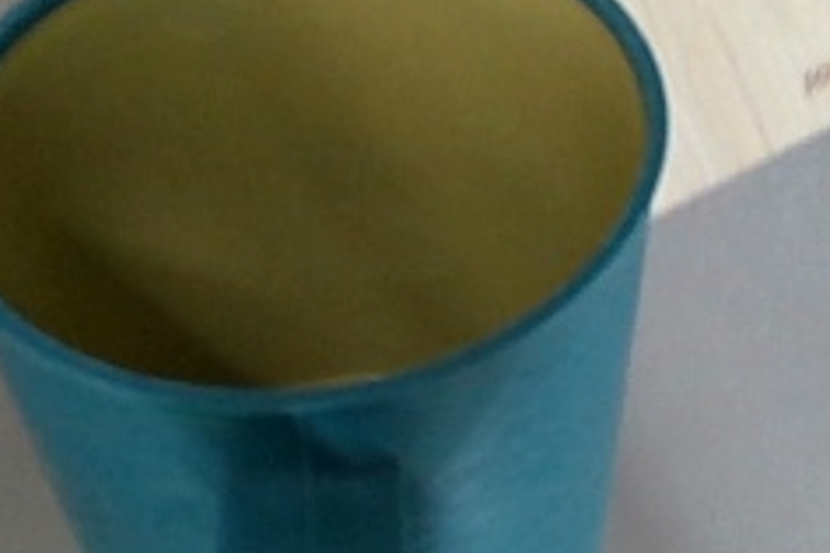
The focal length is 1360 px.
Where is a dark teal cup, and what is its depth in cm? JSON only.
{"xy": [292, 180], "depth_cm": 18.9}
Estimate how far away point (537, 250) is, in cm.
18.0
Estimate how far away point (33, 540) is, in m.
0.618
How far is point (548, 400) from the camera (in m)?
0.135
